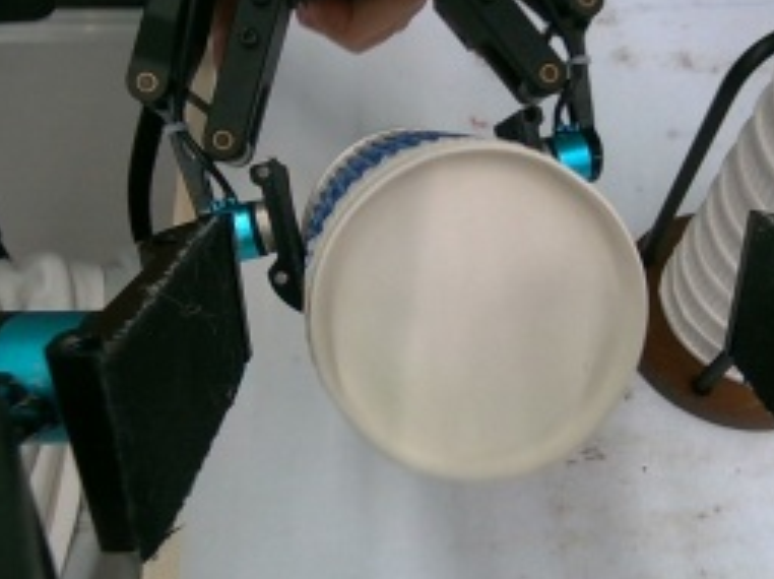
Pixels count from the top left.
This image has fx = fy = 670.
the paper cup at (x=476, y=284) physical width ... 63 millimetres
